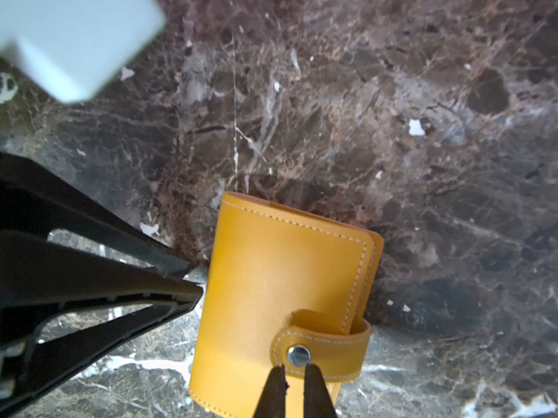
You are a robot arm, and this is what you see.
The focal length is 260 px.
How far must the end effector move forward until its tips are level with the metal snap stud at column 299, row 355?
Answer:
Roughly 1.3 centimeters ahead of the tips.
